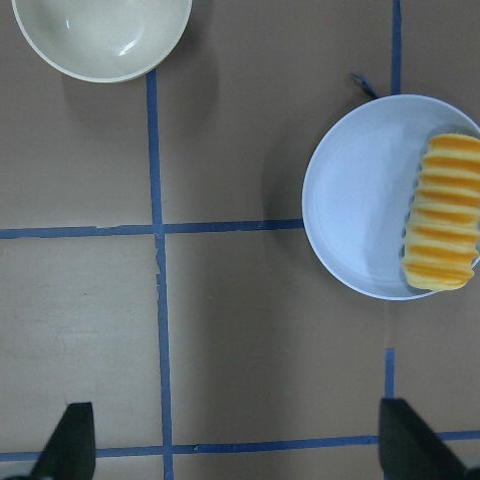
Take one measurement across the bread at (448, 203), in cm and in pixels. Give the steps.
True size ≈ 14.9 cm
Edges: (433, 290), (460, 135)
Size in the image = √((460 - 433)² + (290 - 135)²) = 157 px
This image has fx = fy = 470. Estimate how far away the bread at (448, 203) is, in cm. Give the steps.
Distance = focal length · true size / size in the image = 470 · 14.9 / 157 = 44.6 cm
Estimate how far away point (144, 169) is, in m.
0.47
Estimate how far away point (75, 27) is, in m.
0.44
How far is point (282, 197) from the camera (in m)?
0.48
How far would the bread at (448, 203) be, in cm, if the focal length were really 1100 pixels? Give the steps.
Distance = focal length · true size / size in the image = 1100 · 14.9 / 157 = 104.4 cm
